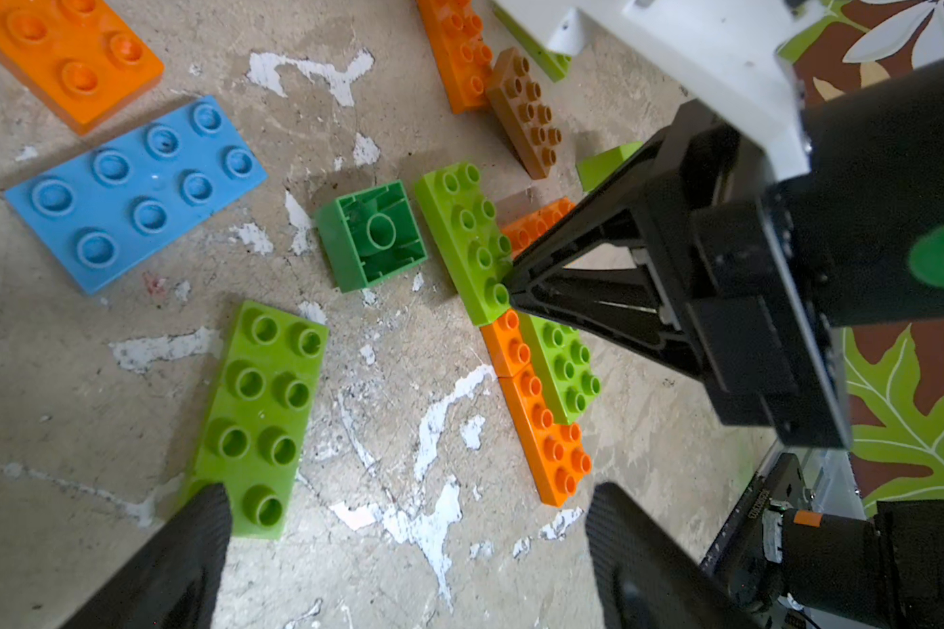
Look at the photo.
Q: Assuming the fingertips can cover 5 cm in a straight line, is the blue brick @ x=133, y=193 close enough for them to reach?
A: No
B: Yes
A: A
Q: Which is it in the photo: is the lime brick @ x=265, y=388 up or down from the blue brick @ x=133, y=193?
A: down
B: up
A: A
Q: For the gripper to distance itself from the lime brick @ x=265, y=388, does it need to move left or right?
A: left
B: right
A: B
